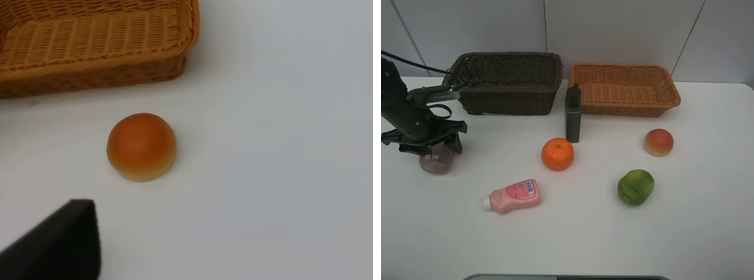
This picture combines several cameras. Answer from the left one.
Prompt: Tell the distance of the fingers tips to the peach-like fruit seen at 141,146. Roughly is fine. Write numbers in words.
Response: three hundred seventeen millimetres

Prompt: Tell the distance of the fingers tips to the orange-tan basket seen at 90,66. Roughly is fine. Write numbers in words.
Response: three hundred ninety-seven millimetres

